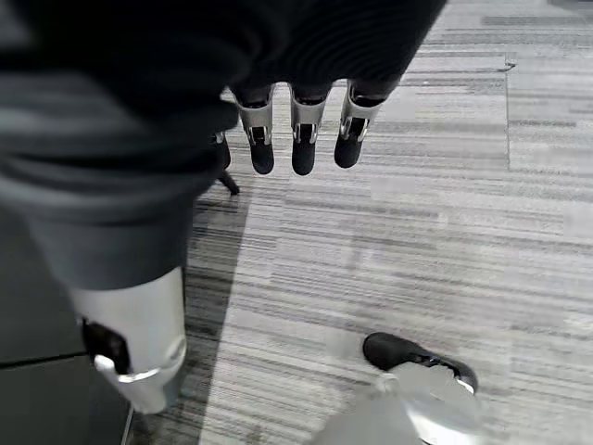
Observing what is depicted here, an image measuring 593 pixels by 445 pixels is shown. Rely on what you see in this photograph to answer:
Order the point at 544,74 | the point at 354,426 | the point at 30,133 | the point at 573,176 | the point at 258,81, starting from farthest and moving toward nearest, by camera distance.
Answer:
the point at 544,74 → the point at 573,176 → the point at 354,426 → the point at 258,81 → the point at 30,133

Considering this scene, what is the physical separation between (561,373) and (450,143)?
46.4 cm

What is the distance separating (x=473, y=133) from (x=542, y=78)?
19.6 centimetres

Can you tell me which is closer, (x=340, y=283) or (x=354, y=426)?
(x=354, y=426)

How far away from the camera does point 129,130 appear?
0.159ft

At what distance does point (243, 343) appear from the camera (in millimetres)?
604

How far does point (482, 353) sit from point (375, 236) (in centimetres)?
27.4

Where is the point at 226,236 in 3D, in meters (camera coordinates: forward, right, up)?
(0.673, -0.127, -0.002)

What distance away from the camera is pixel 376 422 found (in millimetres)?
234

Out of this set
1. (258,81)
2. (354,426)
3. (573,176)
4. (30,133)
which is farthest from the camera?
(573,176)

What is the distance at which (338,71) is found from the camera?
9.1cm

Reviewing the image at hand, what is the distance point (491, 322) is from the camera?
52.7 centimetres

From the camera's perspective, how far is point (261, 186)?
0.688 metres

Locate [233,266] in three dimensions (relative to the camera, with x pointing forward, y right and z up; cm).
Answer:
(65.0, -10.6, -6.8)

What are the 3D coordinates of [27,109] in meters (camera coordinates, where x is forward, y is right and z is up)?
(0.041, -0.036, 0.018)

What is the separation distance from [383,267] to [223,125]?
1.874 feet

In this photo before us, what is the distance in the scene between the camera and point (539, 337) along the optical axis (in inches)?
19.93

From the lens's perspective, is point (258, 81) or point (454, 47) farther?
point (454, 47)

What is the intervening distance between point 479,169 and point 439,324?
0.327 meters

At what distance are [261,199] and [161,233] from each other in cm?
62.4

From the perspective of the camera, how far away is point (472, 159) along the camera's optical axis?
2.001 feet

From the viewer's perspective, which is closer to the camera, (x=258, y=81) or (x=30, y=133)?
(x=30, y=133)

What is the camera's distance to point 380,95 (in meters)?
0.121
